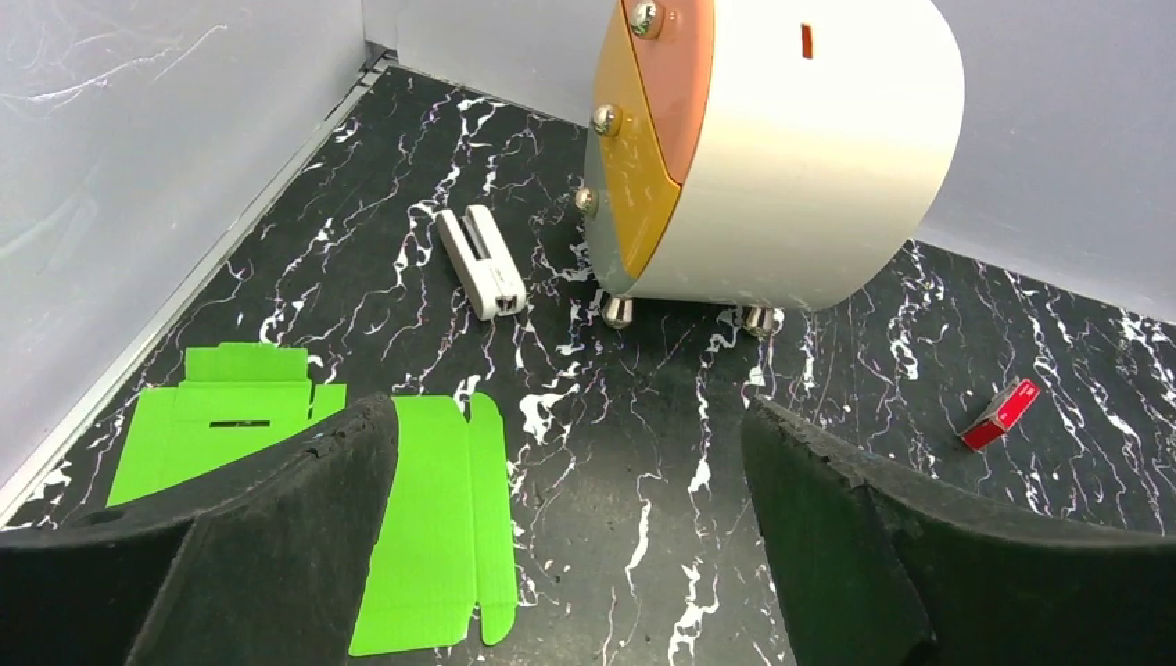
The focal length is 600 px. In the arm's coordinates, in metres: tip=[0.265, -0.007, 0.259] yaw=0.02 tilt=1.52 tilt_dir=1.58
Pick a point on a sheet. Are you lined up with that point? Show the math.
Sheet: at (430, 541)
Going straight down, the gripper lands at: (476, 624)
Error right in the image ~ -0.032 m
Error up in the image ~ 0.046 m
Image right, in the arm's axes = (cos(yaw), sin(yaw)) = (cos(0.02), sin(0.02)) = (1.000, 0.020)
Image up, in the arm's axes = (-sin(yaw), cos(yaw)) = (-0.020, 1.000)
Move = error right * image right + error up * image up = -0.032 * (1.000, 0.020) + 0.046 * (-0.020, 1.000) = (-0.033, 0.045) m
Target = tip + move = (0.265, -0.007) + (-0.033, 0.045) = (0.232, 0.038) m
Length of the move = sqrt((-0.033)**2 + 0.045**2) = 0.056 m
Lined up (within 0.02 m)? 0.056 >= 0.02, so no
